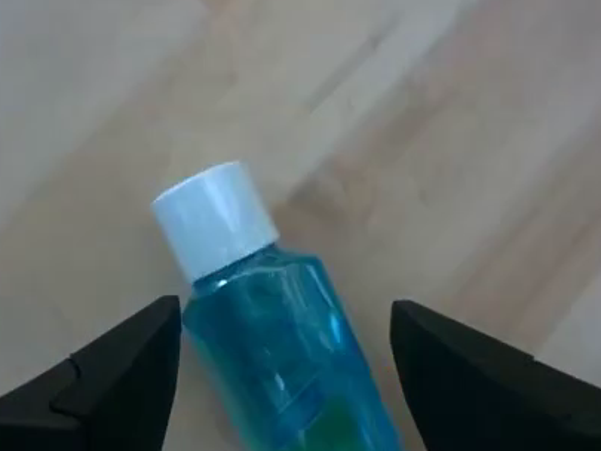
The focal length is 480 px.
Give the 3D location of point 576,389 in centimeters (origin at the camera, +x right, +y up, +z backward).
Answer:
(3.8, -2.3, -7.0)

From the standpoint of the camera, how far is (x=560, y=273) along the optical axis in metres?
0.135

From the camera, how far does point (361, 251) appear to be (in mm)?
125

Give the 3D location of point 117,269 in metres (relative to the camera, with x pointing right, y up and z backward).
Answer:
(-0.045, -0.011, -0.113)

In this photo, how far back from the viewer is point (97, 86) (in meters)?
0.113

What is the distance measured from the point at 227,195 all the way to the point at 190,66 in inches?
1.51

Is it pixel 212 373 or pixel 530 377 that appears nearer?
pixel 530 377

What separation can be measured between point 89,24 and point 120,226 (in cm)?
5.0

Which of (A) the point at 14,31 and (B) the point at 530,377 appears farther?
(A) the point at 14,31

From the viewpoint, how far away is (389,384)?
12.6cm

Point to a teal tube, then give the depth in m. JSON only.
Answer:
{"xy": [275, 340], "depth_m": 0.102}

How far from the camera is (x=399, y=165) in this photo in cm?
12.7

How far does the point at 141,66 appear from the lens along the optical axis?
0.116 metres

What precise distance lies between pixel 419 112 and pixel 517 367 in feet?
0.239

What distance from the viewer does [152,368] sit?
3.20 inches

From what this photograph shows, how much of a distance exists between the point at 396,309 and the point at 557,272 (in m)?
0.055

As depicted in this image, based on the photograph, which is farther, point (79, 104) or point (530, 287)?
point (530, 287)

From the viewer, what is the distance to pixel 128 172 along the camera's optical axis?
0.114m
